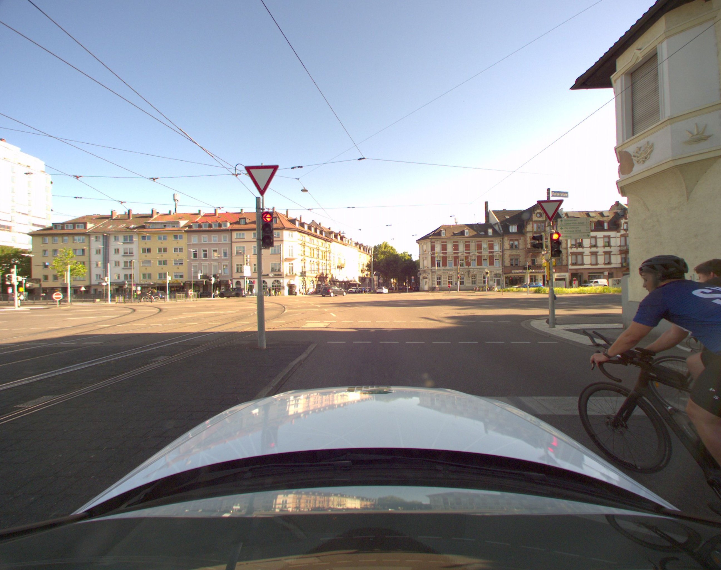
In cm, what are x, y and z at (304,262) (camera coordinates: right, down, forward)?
(-1428, -491, 6269)

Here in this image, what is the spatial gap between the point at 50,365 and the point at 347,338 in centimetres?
594

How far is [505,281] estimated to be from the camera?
5711 centimetres

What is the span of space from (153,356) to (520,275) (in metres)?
63.6

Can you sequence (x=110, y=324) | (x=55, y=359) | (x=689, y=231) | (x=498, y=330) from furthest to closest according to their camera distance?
(x=110, y=324) → (x=498, y=330) → (x=689, y=231) → (x=55, y=359)

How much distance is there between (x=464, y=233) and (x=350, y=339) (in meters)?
56.6

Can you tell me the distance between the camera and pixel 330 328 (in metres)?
9.00

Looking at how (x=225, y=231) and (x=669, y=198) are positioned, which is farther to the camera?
(x=225, y=231)

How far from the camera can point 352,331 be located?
28.0 ft

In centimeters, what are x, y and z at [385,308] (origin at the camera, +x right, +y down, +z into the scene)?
(121, 150, 1636)

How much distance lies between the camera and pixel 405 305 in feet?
61.5

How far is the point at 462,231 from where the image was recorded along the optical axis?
59.0 meters

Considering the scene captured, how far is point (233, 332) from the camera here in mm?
8606

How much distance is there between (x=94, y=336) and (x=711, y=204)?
54.1 feet

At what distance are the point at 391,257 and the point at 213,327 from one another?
198 ft

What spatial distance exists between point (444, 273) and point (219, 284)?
48048 mm

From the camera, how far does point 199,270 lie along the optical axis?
58.4 metres

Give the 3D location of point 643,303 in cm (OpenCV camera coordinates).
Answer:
(196, 14, 190)

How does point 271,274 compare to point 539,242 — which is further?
point 271,274

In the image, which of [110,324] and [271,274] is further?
[271,274]

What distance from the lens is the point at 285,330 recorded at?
335 inches

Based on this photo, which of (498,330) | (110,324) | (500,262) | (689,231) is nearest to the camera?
(689,231)

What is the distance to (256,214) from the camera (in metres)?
6.27
